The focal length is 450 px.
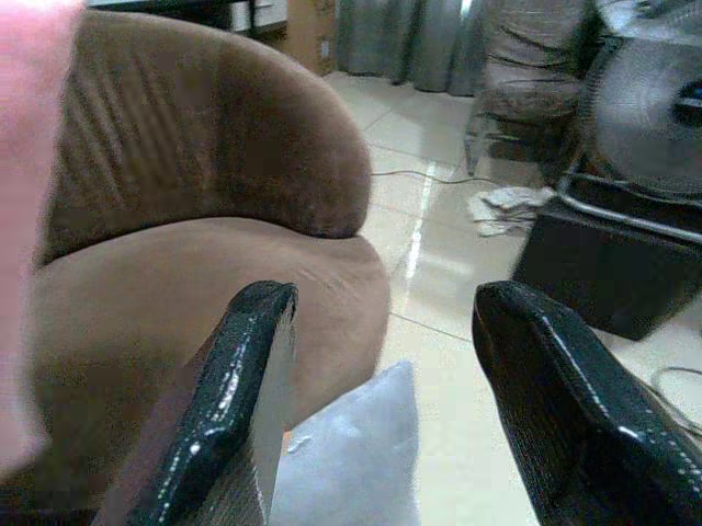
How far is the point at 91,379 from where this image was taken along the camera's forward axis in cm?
53.6

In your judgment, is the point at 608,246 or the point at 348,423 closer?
the point at 348,423

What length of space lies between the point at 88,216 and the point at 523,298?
33.45 inches

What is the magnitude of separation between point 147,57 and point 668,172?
43.24 inches

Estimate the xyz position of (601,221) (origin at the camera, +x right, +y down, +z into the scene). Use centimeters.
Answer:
(60.8, -8.8, 107.2)

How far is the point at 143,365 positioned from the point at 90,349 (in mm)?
77

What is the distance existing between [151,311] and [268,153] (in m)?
0.353

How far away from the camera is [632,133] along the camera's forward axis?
98.7 centimetres

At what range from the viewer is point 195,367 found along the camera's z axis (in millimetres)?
66

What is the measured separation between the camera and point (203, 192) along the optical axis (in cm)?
86.4

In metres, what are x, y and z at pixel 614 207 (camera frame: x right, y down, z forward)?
(0.650, -0.124, 1.089)

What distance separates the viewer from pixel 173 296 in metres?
0.653

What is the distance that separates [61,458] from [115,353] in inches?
4.98

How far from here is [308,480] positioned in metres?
0.503

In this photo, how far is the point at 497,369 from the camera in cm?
9.1

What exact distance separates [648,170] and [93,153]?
1141 millimetres

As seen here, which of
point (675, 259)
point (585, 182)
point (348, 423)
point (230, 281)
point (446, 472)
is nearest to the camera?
point (348, 423)

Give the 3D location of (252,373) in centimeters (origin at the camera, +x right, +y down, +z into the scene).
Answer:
(-1.4, 1.7, 6.5)

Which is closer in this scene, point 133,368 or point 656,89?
point 133,368

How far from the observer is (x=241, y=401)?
2.39 inches

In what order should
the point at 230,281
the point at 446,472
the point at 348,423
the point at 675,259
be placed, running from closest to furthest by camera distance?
the point at 348,423, the point at 230,281, the point at 446,472, the point at 675,259

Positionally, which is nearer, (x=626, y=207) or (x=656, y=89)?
(x=656, y=89)

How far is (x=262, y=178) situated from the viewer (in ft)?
2.760
